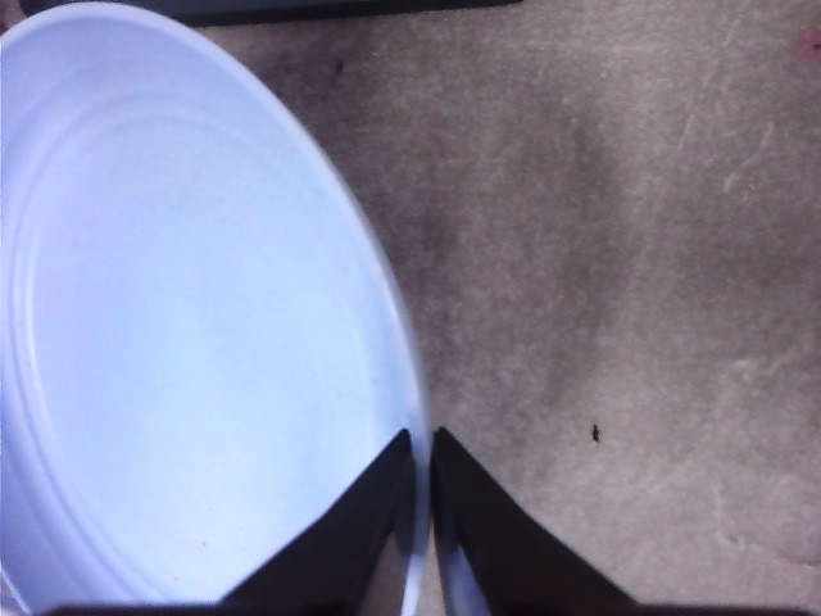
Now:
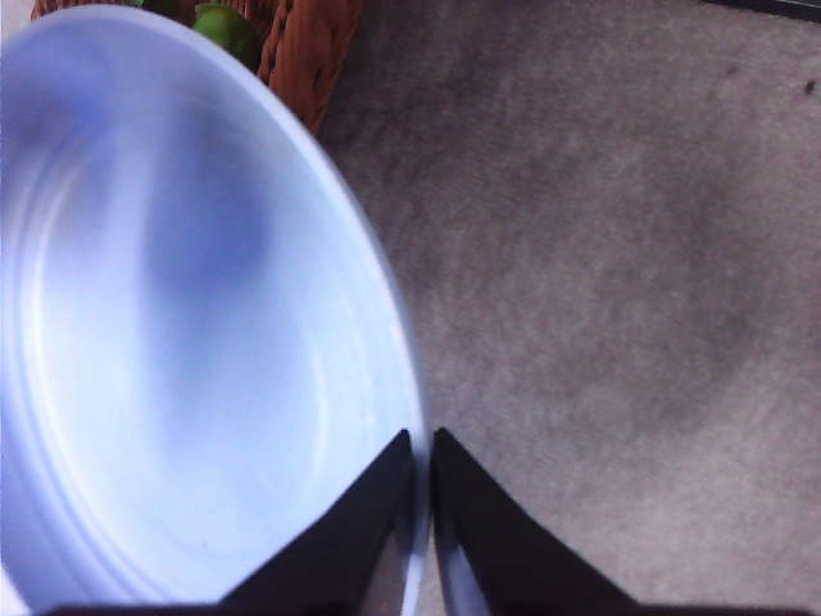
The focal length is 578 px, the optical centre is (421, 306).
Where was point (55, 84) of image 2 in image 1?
out of view
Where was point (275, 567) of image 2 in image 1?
on the gripper
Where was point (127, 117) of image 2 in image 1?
out of view
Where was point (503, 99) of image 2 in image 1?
hidden
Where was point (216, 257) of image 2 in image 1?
out of view
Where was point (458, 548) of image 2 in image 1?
on the gripper
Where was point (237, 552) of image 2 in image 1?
out of view
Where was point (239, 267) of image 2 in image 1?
out of view
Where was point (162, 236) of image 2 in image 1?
out of view
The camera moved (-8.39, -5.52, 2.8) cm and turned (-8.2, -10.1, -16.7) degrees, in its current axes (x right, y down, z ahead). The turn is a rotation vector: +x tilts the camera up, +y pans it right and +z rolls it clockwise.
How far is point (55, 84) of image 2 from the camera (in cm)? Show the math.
In image 1: out of view, so can't triangulate
Depth ~ 15.1 cm
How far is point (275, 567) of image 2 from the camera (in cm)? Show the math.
In image 1: it moves with the camera, so can't triangulate
Depth ~ 7.2 cm
